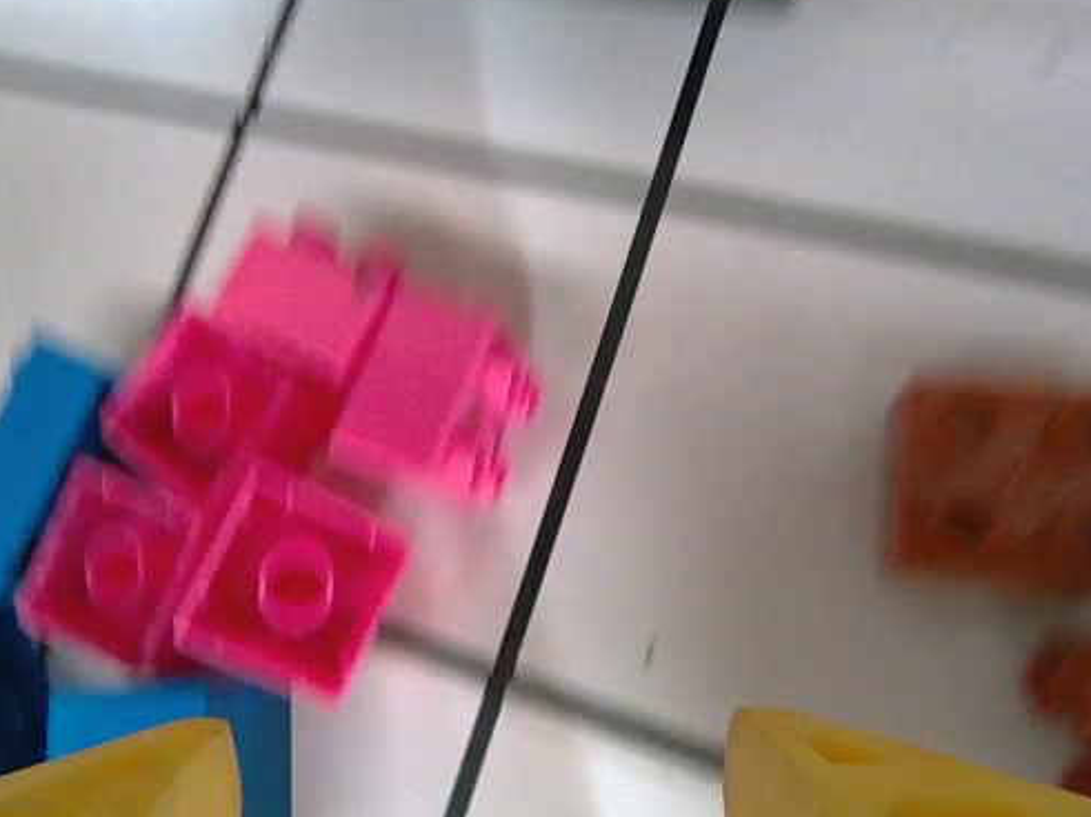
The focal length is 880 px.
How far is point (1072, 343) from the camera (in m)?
0.150
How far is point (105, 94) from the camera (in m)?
0.222
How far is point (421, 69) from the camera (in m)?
0.197
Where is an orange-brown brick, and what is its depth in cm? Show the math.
Location: (1012, 478)
Opposite edges: (1011, 590), (1016, 382)
Span in the image = √((1016 - 1011)² + (590 - 382)²) = 208 px
Actual span ≈ 3.2 cm
Distance = focal length · actual span / span in the image = 880 · 3.2 / 208 = 13.5 cm
